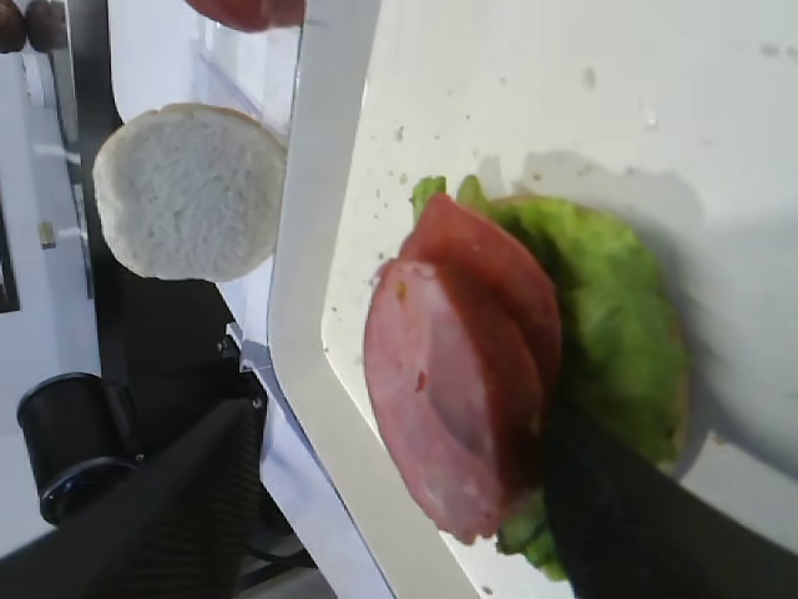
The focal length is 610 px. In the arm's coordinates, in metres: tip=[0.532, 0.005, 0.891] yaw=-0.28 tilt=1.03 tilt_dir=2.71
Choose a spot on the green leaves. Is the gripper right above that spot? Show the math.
Green leaves: at (610, 325)
Going straight down, the gripper lands at: (464, 430)
Gap right in the image ≈ 0.013 m
Gap up in the image ≈ 0.023 m
Image right, in the arm's axes = (cos(yaw), sin(yaw)) = (cos(-0.28), sin(-0.28)) = (0.961, -0.276)
Image up, in the arm's axes = (-sin(yaw), cos(yaw)) = (0.276, 0.961)
Move = gap right × image right + gap up × image up = 0.013 × (0.961, -0.276) + 0.023 × (0.276, 0.961) = (0.019, 0.019) m
New position = tip + move = (0.532, 0.005) + (0.019, 0.019) = (0.551, 0.024) m
Distance to move = √(0.019² + 0.019²) = 0.027 m
Lined up (within 0.02 m)? 0.027 ≥ 0.02, so no
